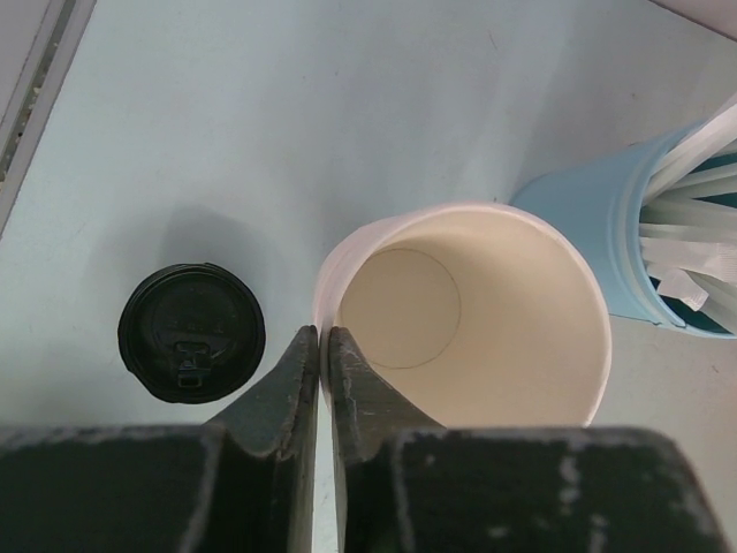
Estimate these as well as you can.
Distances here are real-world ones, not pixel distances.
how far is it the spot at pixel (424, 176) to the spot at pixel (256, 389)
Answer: 12.2 in
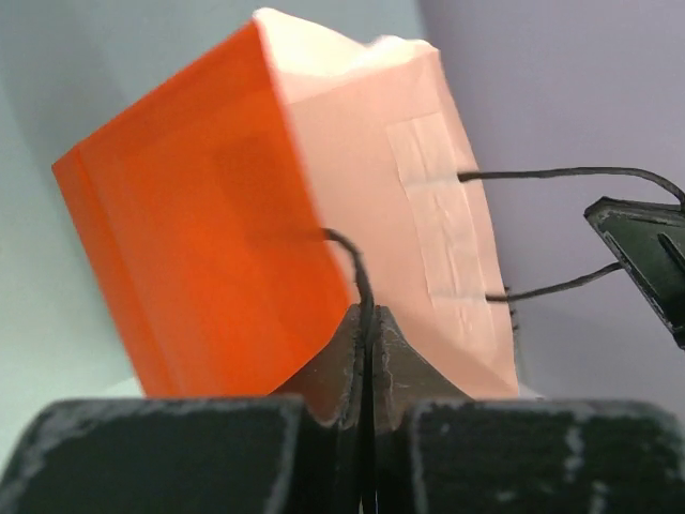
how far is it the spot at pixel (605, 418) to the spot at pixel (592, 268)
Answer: 31.2 in
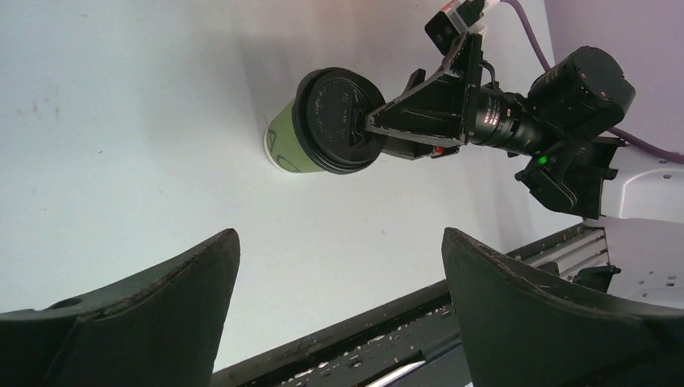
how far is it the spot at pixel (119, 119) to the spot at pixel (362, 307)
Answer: 12.5 in
